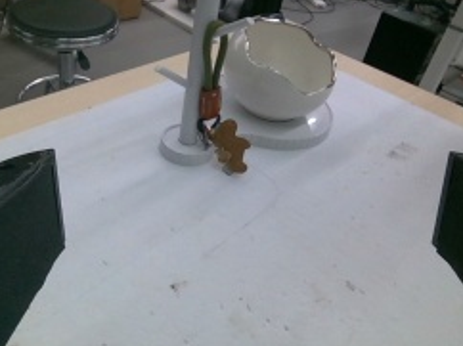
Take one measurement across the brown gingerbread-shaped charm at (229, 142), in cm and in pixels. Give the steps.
Real size ≈ 5.6 cm
Endpoints: (219, 122), (243, 170)
Apparent size = √((243 − 219)² + (170 − 122)²) = 54 px
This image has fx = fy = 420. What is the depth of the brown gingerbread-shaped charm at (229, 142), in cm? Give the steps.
Distance = focal length × real size ÷ apparent size = 420 × 5.6 ÷ 54 = 43.6 cm
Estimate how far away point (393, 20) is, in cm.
208.3
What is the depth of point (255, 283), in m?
0.330
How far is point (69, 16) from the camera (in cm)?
123.8
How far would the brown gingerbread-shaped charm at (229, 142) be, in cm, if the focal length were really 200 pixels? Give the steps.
Distance = focal length × real size ÷ apparent size = 200 × 5.6 ÷ 54 = 20.7 cm
